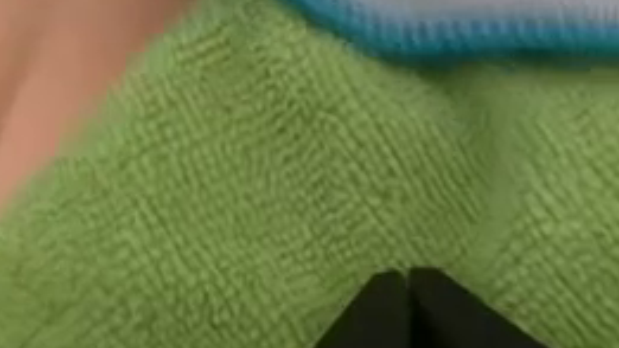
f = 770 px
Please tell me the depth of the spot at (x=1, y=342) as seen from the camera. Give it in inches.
4.4 inches.

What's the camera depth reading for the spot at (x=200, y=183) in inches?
4.5 inches.

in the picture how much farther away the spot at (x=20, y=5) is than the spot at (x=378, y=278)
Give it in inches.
2.8 inches.

